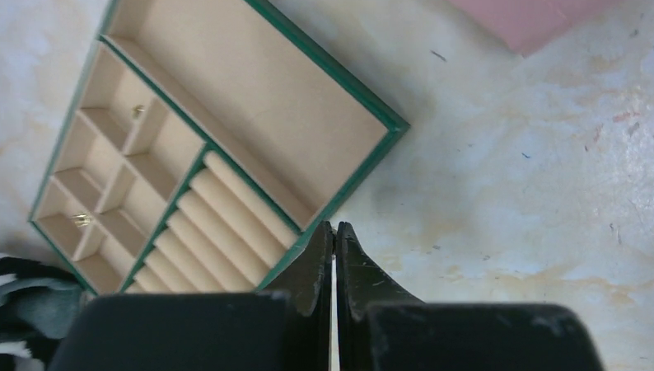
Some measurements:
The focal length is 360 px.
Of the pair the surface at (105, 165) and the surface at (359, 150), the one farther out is the surface at (105, 165).
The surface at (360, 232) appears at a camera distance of 17.8 centimetres.
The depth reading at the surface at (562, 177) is 13.9 centimetres.
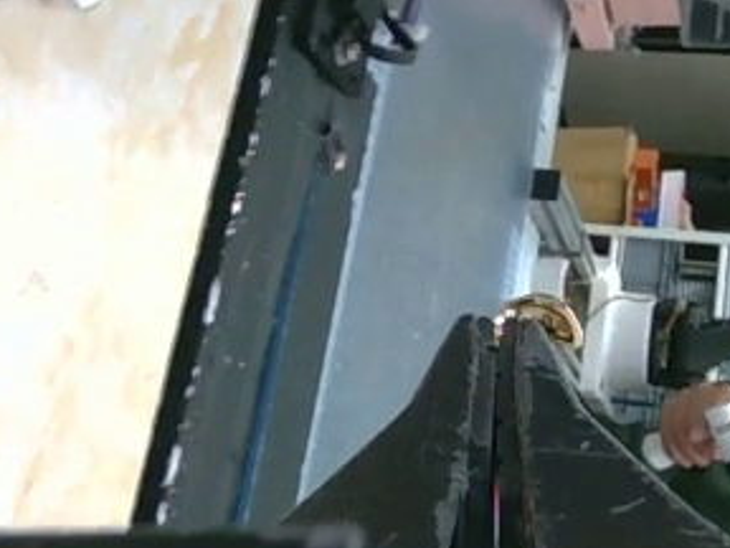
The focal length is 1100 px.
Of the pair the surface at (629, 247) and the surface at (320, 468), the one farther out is the surface at (629, 247).
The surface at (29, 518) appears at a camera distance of 35.2 centimetres.
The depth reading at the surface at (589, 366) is 118.6 centimetres.
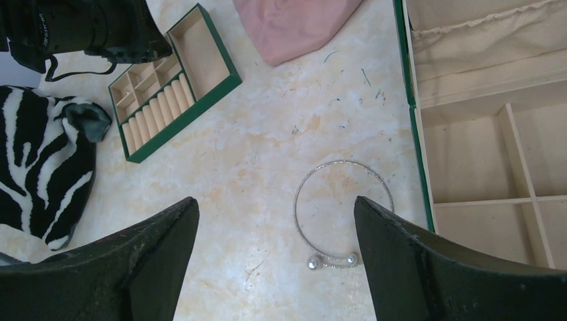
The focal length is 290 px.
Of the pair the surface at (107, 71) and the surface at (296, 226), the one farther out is the surface at (107, 71).
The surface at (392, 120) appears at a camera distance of 30.4 centimetres.
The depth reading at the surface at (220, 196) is 37.8 centimetres.
